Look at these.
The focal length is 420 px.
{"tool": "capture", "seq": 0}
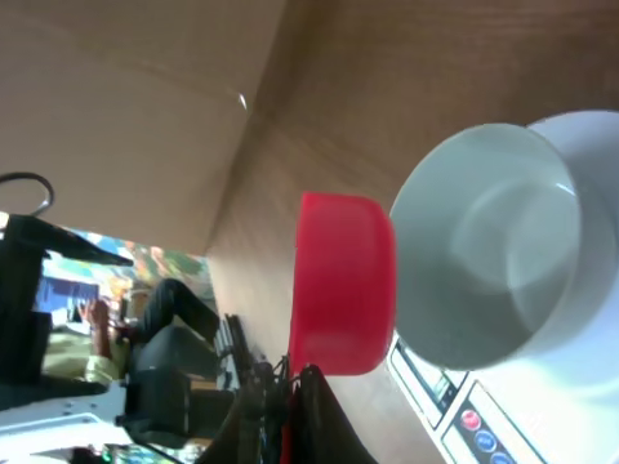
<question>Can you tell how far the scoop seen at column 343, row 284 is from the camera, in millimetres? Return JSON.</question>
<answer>{"value_mm": 105}</answer>
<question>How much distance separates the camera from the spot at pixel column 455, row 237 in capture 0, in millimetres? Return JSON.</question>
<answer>{"value_mm": 258}</answer>
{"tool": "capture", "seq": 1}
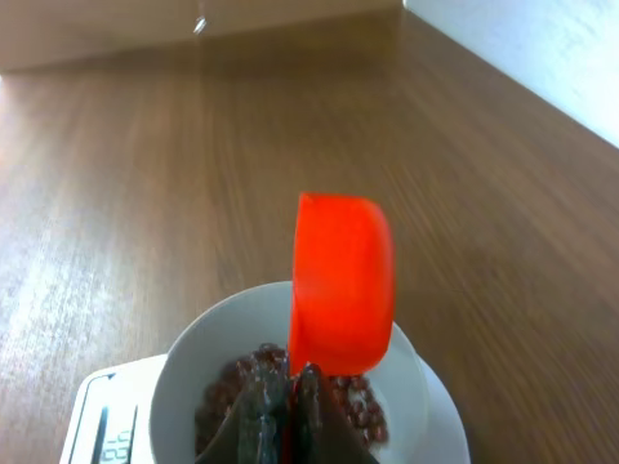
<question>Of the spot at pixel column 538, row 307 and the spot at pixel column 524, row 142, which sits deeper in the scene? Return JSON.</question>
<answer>{"value": "spot at pixel column 524, row 142"}</answer>
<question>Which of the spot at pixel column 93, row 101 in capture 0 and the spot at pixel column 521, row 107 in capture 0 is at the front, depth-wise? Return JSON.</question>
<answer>{"value": "spot at pixel column 521, row 107 in capture 0"}</answer>
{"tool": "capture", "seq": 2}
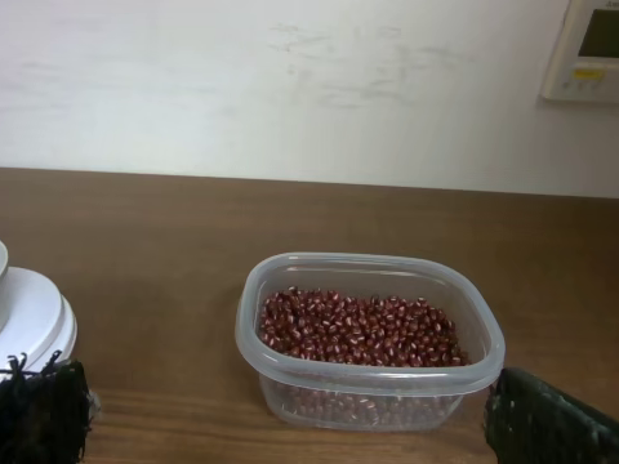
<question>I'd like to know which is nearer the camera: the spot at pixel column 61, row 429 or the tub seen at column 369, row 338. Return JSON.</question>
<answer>{"value": "spot at pixel column 61, row 429"}</answer>
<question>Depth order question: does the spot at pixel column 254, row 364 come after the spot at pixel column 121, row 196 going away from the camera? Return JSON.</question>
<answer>{"value": false}</answer>
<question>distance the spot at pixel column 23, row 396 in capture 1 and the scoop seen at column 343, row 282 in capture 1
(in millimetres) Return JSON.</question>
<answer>{"value_mm": 286}</answer>
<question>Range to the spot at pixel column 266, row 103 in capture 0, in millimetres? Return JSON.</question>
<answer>{"value_mm": 854}</answer>
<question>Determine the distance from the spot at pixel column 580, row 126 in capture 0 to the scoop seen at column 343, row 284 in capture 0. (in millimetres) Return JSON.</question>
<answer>{"value_mm": 177}</answer>
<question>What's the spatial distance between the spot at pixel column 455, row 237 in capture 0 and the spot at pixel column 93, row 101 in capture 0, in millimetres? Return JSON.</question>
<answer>{"value_mm": 825}</answer>
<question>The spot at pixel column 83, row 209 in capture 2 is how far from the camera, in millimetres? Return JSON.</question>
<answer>{"value_mm": 506}</answer>
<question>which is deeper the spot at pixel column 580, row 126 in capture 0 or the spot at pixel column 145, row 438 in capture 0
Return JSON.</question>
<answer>{"value": "spot at pixel column 145, row 438 in capture 0"}</answer>
